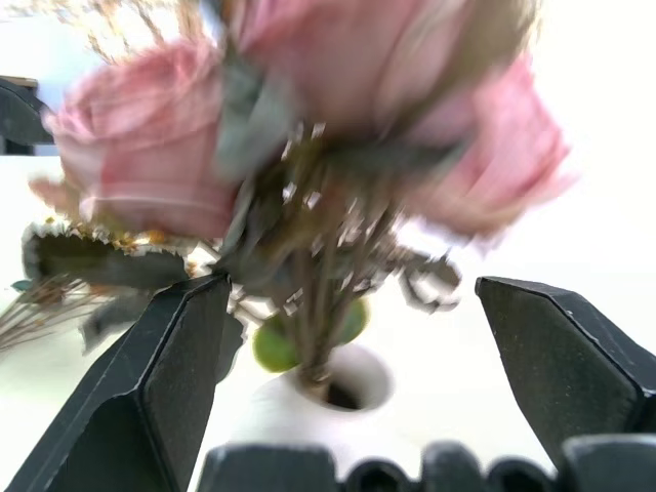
- Which is nearest the camera out of the spot at pixel (558, 429) and the spot at pixel (244, 200)?
- The spot at pixel (558, 429).
- Depth reading at the spot at pixel (135, 104)?
- Roughly 3.4 inches.
- Can you tell me which is farther away, the spot at pixel (511, 310) or the spot at pixel (16, 322)?
- It's the spot at pixel (16, 322).
- Can you estimate how far the spot at pixel (246, 201) is from the spot at pixel (511, 310)?
- About 2.5 inches.
- Say how far the spot at pixel (16, 322) is from the spot at pixel (558, 429).
- ~15.2 inches
